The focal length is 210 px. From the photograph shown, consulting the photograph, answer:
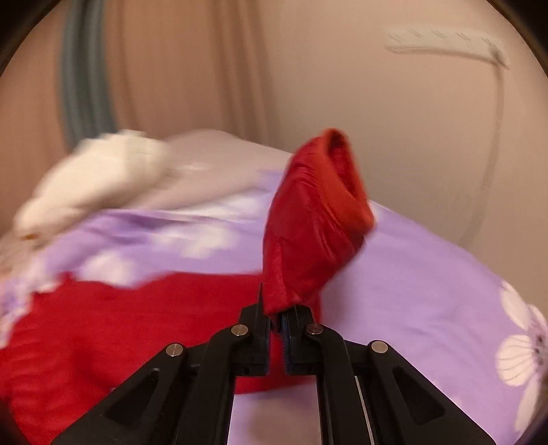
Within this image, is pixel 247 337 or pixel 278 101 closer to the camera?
pixel 247 337

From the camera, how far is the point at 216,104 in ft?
3.526

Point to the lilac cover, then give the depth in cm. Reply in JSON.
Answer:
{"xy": [427, 291], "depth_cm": 21.5}

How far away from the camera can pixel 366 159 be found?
0.872 m

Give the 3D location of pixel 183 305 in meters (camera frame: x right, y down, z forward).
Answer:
(-0.106, 0.083, 0.224)

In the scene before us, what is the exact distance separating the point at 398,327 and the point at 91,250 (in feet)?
1.990

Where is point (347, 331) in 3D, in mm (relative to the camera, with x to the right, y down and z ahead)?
(79, 103, 200)

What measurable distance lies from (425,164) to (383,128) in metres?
0.235

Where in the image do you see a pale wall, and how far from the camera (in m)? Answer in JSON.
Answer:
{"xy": [376, 102], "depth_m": 0.676}

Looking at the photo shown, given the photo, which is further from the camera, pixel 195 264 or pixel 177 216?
pixel 177 216

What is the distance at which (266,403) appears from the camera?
149mm

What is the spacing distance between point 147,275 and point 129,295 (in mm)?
94

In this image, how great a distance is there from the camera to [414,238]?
0.300 m

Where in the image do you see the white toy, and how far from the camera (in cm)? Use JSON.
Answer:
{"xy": [96, 178], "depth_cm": 38.8}

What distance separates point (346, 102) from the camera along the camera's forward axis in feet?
2.608

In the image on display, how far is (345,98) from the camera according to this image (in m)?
0.787

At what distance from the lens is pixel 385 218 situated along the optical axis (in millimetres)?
349

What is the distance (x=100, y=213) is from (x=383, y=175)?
106.4 centimetres

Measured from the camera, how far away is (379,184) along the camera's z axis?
880 millimetres

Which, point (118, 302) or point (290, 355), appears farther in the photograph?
point (118, 302)
